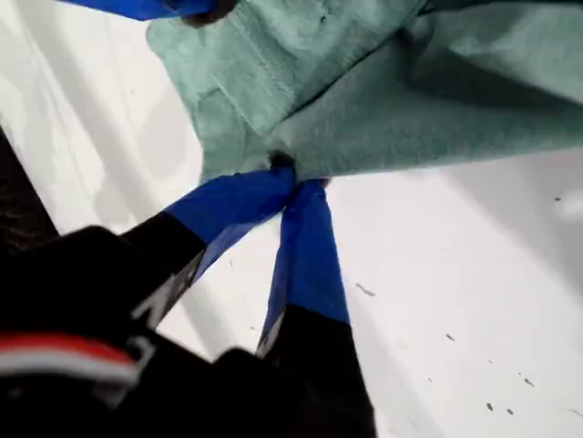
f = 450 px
Give the depth of the spot at pixel (543,174) relative to the camera. Answer in meters.
0.182 m

Report the depth value at the spot at pixel (260,286). Answer in meters.
0.362 m

The spot at pixel (386,212): less than 0.1 m from camera? True or false?
false

depth of the spot at pixel (387,221)
Answer in meters.
0.248 m

